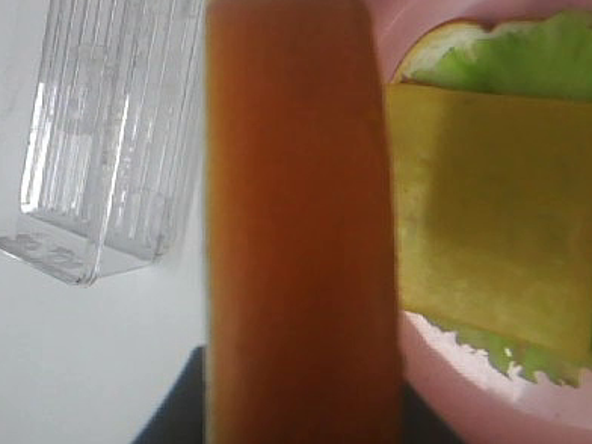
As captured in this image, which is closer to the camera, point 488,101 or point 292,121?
point 292,121

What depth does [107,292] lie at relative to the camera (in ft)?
1.309

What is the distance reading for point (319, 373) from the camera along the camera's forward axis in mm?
73

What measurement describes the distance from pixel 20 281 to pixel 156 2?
0.604ft

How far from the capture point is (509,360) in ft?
0.826

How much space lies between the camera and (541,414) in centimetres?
26.2

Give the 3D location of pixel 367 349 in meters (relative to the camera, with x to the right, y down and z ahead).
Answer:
(0.007, 0.012, 0.074)

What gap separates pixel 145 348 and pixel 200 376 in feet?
0.950

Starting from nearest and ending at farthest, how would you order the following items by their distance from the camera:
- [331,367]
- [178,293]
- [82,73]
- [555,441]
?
[331,367] → [555,441] → [178,293] → [82,73]

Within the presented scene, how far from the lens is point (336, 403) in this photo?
0.073 metres

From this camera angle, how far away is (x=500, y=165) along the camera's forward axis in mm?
246

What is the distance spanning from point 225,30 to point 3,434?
1.406 feet

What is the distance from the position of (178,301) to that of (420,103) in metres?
0.166

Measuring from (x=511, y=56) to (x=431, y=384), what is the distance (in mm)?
120

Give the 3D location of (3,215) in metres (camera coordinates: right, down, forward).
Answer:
(-0.172, -0.004, 0.440)

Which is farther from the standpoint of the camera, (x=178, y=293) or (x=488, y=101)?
(x=178, y=293)

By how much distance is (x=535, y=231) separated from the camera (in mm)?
239

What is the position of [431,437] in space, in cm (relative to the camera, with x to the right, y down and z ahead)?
(1.6, 2.5, 9.1)

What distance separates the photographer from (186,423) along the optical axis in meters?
0.091

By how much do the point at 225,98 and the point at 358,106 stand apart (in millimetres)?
14

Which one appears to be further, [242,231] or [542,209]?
[542,209]

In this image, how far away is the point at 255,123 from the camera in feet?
0.246

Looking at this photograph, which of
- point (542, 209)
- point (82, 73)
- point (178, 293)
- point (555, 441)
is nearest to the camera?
point (542, 209)
